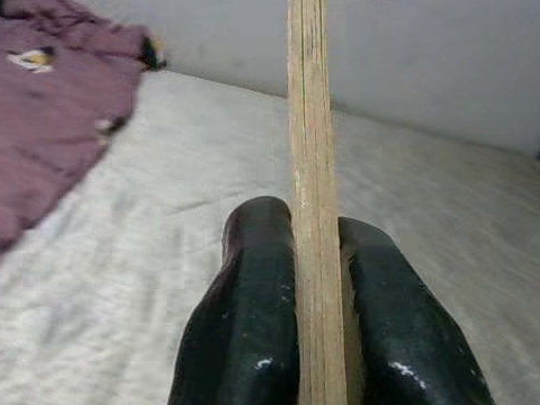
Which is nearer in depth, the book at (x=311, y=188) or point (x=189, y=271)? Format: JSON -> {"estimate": "book at (x=311, y=188)"}
